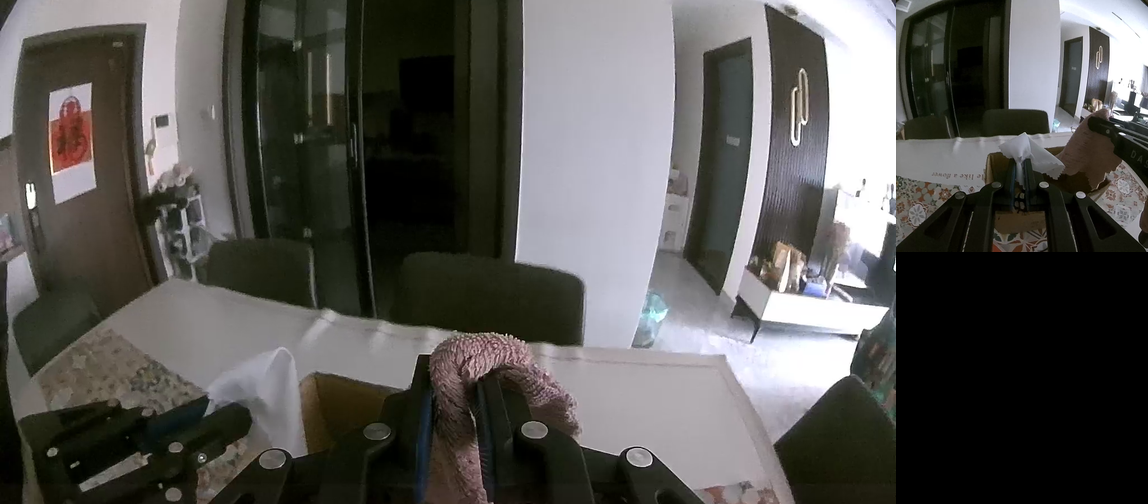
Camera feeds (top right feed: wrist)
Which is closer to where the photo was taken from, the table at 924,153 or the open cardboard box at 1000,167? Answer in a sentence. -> In the comparison between the table at 924,153 and the open cardboard box at 1000,167, the closer to the camera is the open cardboard box.
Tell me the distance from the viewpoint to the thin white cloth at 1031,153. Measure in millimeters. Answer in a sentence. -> The depth of the thin white cloth at 1031,153 is 132 mm.
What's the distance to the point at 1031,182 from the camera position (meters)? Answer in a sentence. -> The point at 1031,182 lies at roughly 0.080 m from the camera.
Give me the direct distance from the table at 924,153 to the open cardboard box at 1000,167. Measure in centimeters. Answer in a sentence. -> Measured point to point, the table at 924,153 and the open cardboard box at 1000,167 are 45.5 cm apart.
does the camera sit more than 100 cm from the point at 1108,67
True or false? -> true
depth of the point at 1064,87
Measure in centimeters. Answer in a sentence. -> The distance between the lens and the point at 1064,87 is 336.6 cm.
